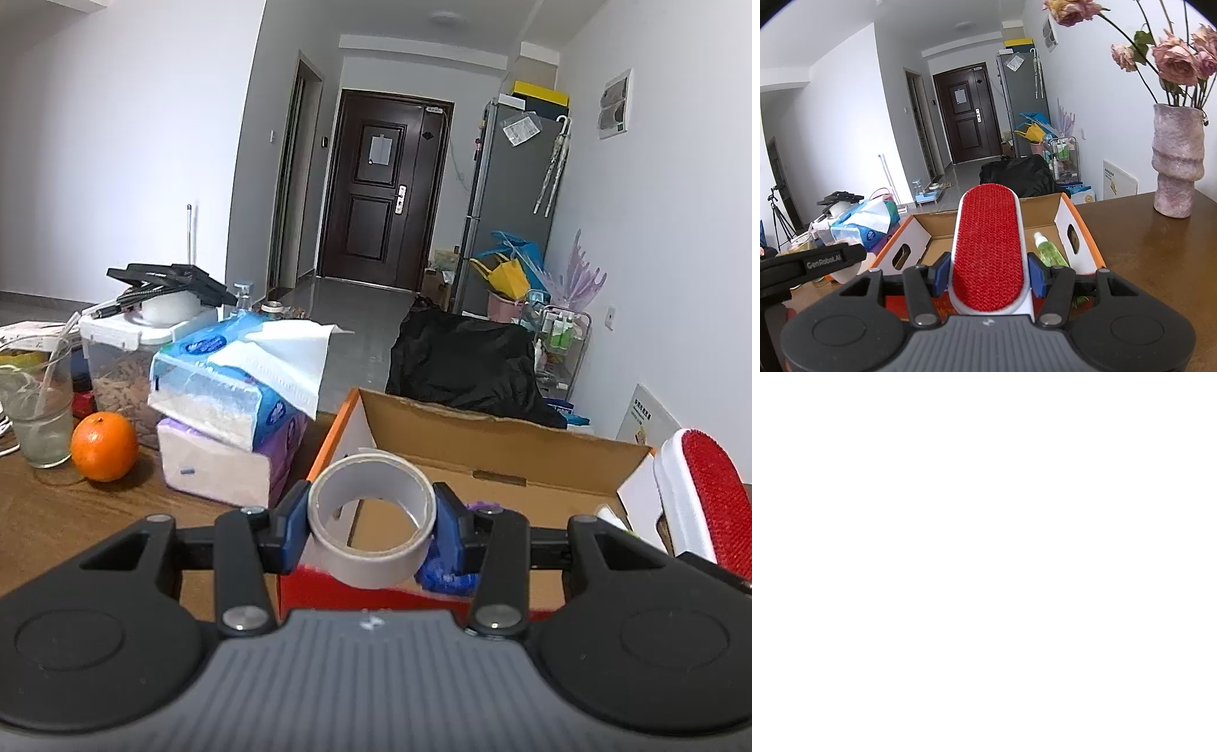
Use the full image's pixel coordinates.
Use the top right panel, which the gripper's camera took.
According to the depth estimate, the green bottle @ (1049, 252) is 319 mm from the camera.
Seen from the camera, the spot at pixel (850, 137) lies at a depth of 2342 mm.
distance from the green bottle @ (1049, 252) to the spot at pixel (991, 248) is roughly 212 mm
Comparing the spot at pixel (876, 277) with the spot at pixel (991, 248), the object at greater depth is the spot at pixel (991, 248).
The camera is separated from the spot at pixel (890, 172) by 2568 mm.
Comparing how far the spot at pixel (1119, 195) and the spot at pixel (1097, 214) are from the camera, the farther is the spot at pixel (1119, 195).
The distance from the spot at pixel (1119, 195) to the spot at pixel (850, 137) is 3091 mm.
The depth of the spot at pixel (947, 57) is 3682 mm.
